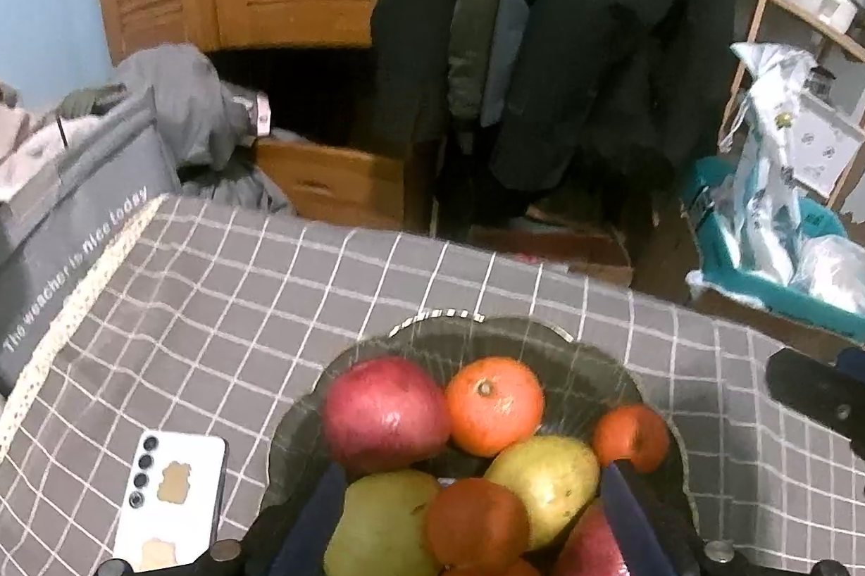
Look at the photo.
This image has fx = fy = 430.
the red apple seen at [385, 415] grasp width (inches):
3
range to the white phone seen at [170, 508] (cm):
22
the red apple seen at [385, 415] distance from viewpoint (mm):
214
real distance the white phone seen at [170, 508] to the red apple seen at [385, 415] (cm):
17
